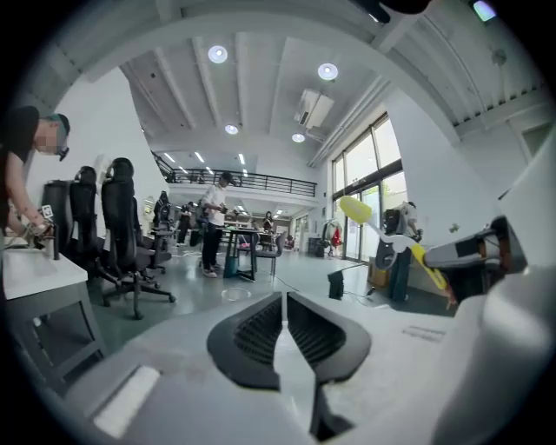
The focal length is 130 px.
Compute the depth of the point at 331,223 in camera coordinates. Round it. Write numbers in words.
Fifteen feet.

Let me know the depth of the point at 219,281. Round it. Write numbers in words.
Five feet.

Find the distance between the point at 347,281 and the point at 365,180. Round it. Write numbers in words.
Ten feet.

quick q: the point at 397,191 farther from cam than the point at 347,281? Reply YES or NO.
YES.

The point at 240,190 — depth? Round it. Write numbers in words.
Nineteen feet.

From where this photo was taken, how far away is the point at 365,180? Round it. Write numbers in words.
Eleven feet.

